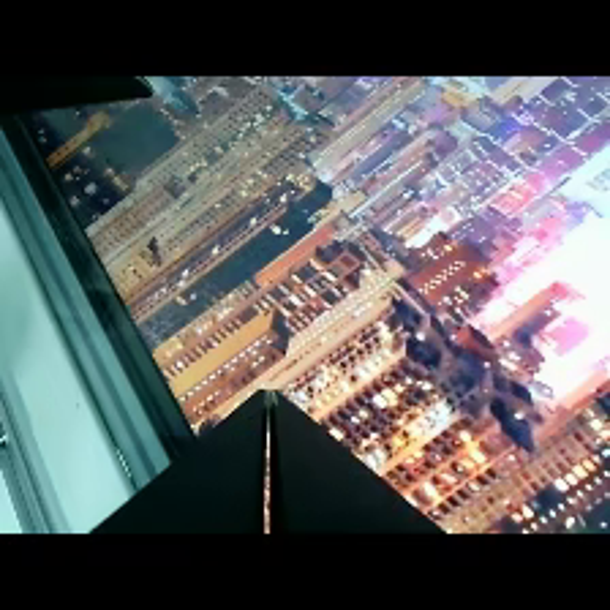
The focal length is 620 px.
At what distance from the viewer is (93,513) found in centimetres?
56.6

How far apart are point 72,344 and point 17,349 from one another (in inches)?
2.85

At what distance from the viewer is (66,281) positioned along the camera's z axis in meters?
0.691

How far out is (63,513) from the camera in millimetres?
578

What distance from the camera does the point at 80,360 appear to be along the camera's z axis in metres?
0.641

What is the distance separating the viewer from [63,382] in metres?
0.638

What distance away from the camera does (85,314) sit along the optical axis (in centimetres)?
66.3

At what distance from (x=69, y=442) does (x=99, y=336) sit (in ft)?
0.367

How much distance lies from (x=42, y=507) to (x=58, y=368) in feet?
0.462

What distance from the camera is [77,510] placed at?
0.574m

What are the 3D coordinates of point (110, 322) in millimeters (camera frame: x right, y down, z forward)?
(-160, -16, 646)

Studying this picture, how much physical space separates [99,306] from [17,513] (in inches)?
8.64

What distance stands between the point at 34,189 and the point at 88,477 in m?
0.385

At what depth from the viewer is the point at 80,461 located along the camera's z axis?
0.594 meters

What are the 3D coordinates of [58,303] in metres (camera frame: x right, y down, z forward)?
(-0.225, -0.038, 0.683)

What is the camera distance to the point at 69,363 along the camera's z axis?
644 mm

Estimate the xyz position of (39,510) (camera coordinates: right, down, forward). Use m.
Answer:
(-0.212, 0.163, 0.589)

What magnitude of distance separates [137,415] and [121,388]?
0.120 ft
